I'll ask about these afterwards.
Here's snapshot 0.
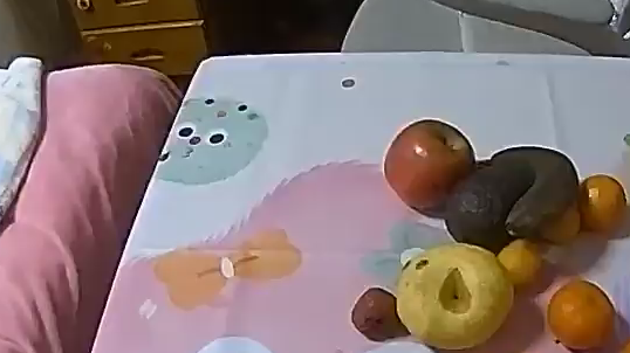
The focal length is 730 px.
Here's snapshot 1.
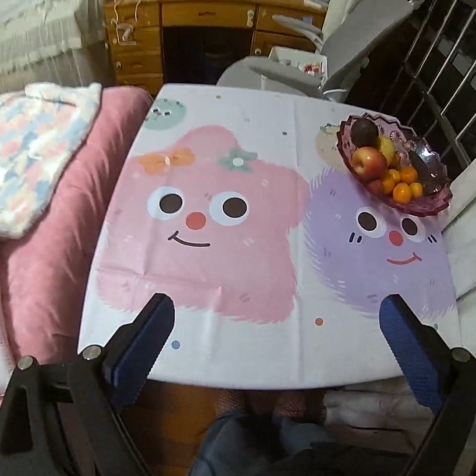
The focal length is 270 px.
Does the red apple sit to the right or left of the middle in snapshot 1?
right
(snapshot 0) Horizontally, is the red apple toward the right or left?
right
